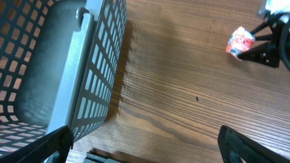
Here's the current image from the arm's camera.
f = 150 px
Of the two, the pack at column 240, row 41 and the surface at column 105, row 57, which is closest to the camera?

surface at column 105, row 57

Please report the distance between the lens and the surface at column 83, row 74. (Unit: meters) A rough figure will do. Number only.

0.12

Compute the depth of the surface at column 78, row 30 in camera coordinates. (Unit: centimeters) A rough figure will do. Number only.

12

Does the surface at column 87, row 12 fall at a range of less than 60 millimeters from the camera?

nope

